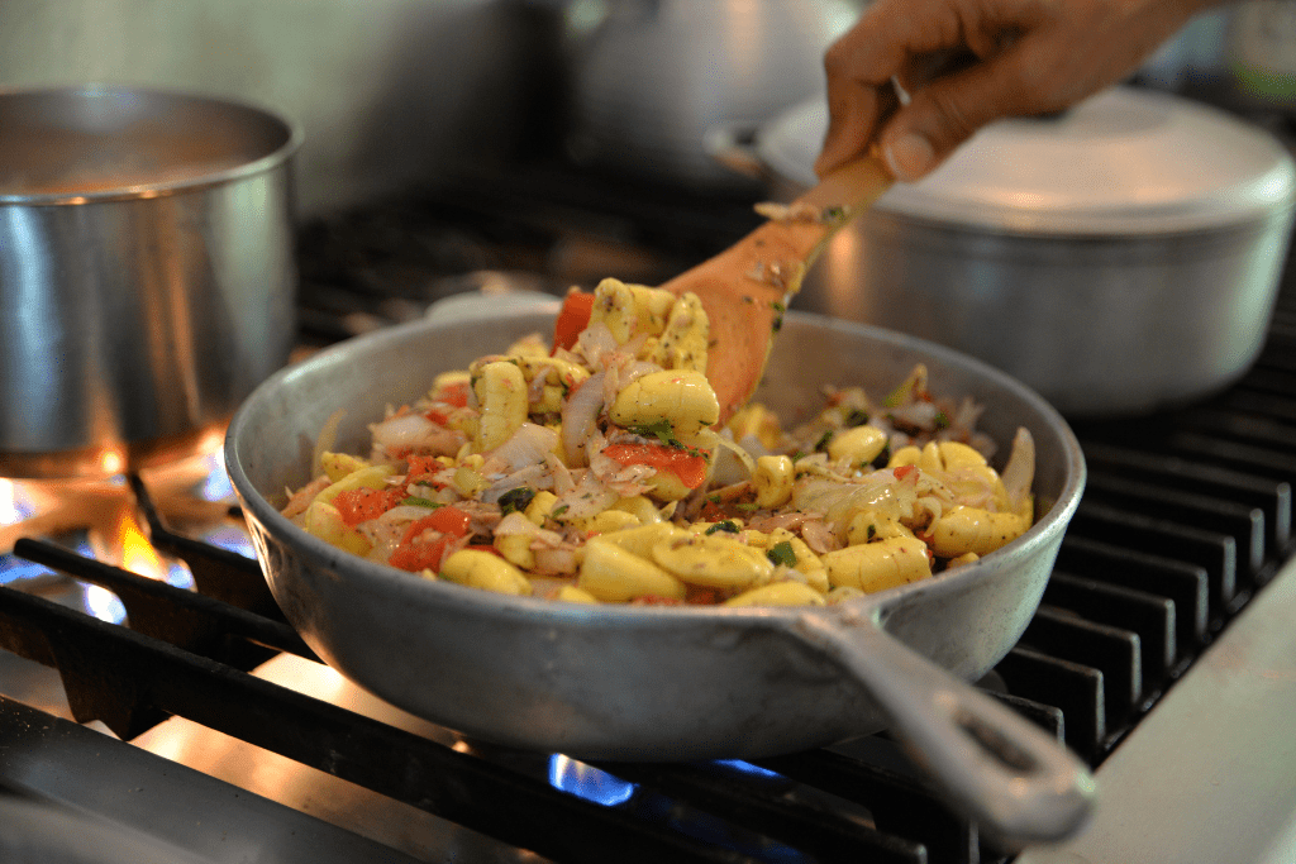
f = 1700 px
Can you tell if the frying pan near (x=680, y=647) is more than 10 in away from the camera? Yes or no? Yes
Now determine: the yellow ackee piece near (x=713, y=561) or the sliced onion near (x=582, y=416), which is farther from the camera? sliced onion
How far into the scene is the chopped tomato near (x=662, y=461), counting from the camera in inches? Leave out the unit. 22.2
Checking: how far is the frying pan near (x=680, y=647) from the yellow ackee piece near (x=713, y=561) in inches? Leave out the unit. 1.8
Estimate the distance from the camera to the wooden spoon. Use inches. Leave out the unit. 25.7
What is the Euclidean distance between the sliced onion near (x=582, y=416) and the chopped tomato near (x=662, y=461) in inches? Leave out the unit. 1.4
Between the spot at pixel (x=470, y=658) and the spot at pixel (x=170, y=156), which is further from where the shot was taken? spot at pixel (x=170, y=156)
Next, the distance between the spot at pixel (x=330, y=386) and the wooden spoon near (x=770, y=275). Use inches. Leave out the unit. 6.8
